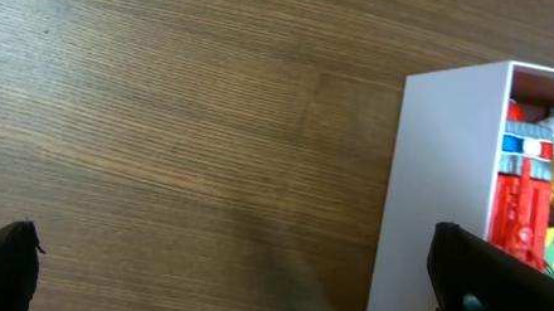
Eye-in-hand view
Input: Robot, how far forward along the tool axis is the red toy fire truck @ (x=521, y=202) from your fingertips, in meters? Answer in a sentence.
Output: The approach-axis offset between the TCP and the red toy fire truck @ (x=521, y=202) is 0.093 m.
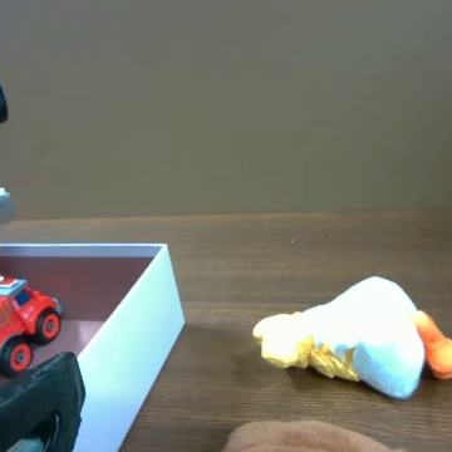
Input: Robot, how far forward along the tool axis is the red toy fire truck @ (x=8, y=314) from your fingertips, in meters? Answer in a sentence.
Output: The approach-axis offset between the TCP and the red toy fire truck @ (x=8, y=314) is 0.208 m.
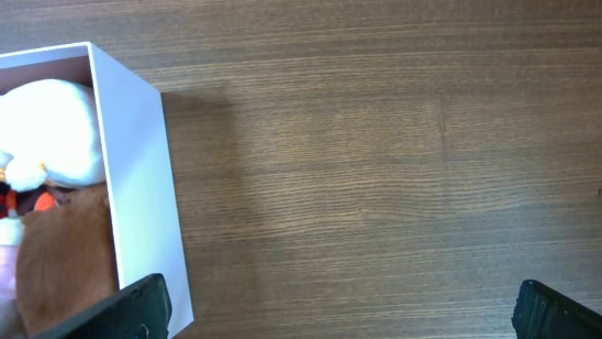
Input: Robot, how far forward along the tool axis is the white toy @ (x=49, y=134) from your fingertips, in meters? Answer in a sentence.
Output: The approach-axis offset between the TCP and the white toy @ (x=49, y=134) is 0.133 m.
